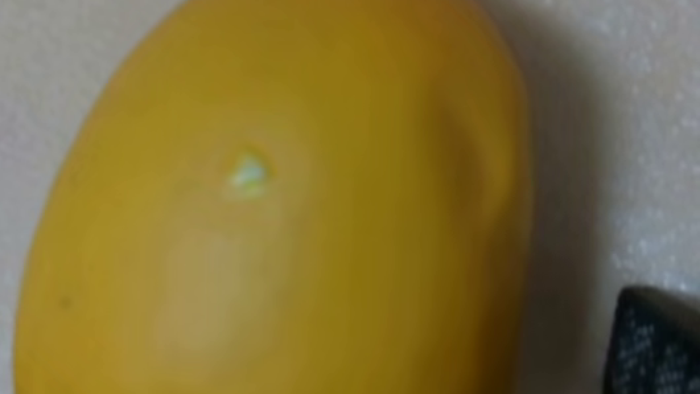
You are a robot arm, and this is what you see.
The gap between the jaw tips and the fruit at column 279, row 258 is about 5.1 cm.
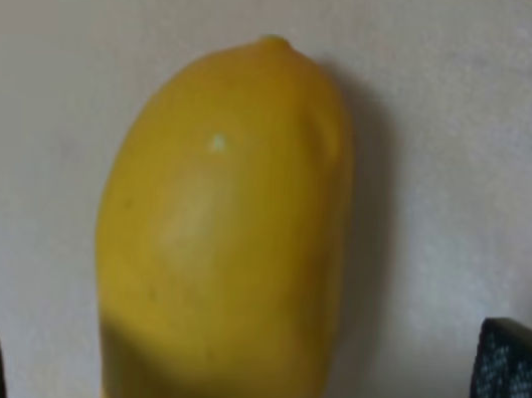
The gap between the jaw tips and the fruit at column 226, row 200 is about 3.2 cm.
